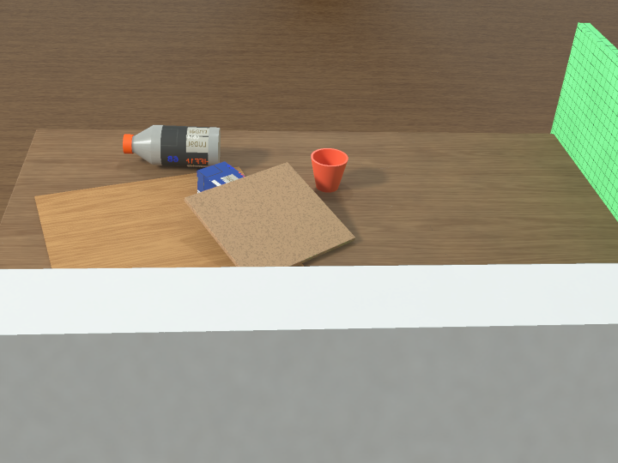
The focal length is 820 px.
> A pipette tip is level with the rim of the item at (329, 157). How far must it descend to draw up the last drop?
46 mm
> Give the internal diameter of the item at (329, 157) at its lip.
50 mm
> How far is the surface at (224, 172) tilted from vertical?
90°
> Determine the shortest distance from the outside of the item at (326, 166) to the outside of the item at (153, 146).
141 mm
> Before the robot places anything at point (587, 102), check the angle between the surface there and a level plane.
90°
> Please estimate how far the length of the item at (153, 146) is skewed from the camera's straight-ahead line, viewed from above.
86°
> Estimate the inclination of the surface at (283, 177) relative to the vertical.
73°
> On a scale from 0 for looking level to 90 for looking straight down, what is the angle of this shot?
34°
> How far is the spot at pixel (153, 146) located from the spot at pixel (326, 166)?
263 mm
